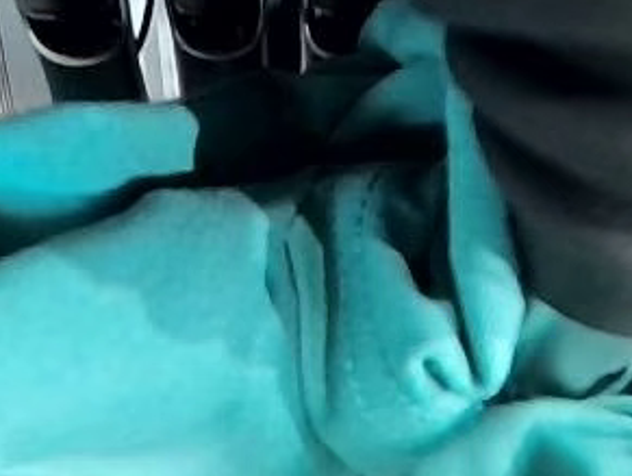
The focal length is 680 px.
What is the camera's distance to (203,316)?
89 mm

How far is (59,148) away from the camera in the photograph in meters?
0.09

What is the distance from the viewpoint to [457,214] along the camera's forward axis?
0.08 metres

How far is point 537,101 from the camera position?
0.07 metres

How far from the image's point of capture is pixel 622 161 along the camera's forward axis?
0.211ft

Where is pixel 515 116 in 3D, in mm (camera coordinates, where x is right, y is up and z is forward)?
(20, 12, 68)

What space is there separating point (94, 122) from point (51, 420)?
0.04m

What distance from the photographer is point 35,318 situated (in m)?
0.08

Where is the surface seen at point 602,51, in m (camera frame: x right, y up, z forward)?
(0.023, 0.015, 0.057)

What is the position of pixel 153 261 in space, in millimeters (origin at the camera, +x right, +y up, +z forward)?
(-21, -3, 89)

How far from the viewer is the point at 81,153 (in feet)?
0.29

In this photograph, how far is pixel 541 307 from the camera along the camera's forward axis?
3.38 inches

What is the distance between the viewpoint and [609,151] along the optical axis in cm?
6.4
